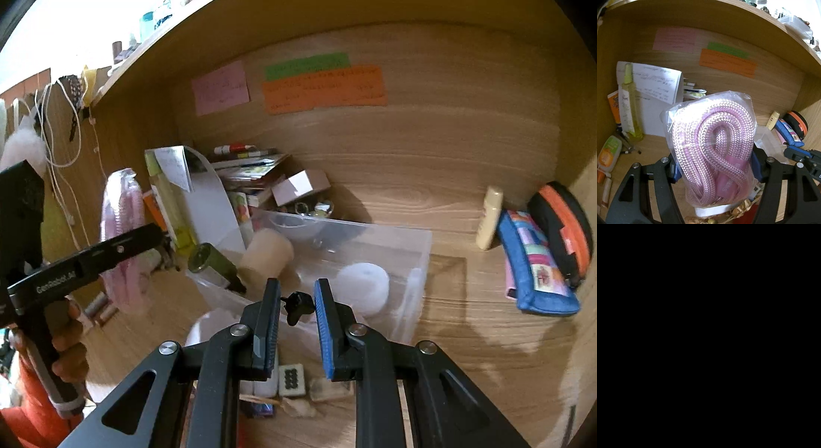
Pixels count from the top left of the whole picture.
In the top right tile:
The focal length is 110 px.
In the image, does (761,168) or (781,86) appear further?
(781,86)

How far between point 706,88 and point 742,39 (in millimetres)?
221

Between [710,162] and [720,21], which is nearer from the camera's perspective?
[710,162]

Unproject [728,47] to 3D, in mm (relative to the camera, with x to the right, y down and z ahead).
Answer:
(61, -221, 310)

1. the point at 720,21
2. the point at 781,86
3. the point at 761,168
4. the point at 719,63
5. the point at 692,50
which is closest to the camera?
the point at 761,168

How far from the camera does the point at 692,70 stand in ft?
1.125

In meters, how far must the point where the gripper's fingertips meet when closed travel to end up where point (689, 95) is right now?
0.178

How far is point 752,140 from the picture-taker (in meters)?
0.083

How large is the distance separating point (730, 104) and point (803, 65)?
0.445m

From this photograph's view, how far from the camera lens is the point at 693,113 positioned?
0.078 meters

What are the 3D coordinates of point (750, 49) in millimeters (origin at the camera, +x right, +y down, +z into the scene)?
(145, -226, 316)

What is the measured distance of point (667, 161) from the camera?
0.247 ft

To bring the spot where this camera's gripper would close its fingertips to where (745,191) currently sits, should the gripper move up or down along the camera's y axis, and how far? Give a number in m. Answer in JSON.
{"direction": "down", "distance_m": 0.043}

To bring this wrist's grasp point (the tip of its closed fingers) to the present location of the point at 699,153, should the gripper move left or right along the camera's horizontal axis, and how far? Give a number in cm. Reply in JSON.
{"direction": "left", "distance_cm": 1.8}

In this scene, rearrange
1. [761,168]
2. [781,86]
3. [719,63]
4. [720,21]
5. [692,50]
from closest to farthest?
[761,168], [720,21], [692,50], [719,63], [781,86]

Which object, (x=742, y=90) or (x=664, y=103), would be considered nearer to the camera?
(x=664, y=103)

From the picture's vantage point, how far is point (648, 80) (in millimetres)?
193

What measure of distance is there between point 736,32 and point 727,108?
283 millimetres

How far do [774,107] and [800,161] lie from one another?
0.390 metres

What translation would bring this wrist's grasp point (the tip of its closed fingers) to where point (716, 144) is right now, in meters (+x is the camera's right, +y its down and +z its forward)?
(-0.005, -0.010, -0.051)

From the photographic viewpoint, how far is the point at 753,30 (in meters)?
0.185

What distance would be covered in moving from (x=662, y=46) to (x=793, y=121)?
61.9 centimetres

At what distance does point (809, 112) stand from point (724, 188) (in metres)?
0.538

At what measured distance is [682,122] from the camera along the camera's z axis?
78mm

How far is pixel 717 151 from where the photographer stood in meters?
0.079

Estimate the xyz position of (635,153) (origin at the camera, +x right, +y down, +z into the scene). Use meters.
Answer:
(-0.204, 0.113, 0.224)

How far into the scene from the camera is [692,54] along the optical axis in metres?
0.314
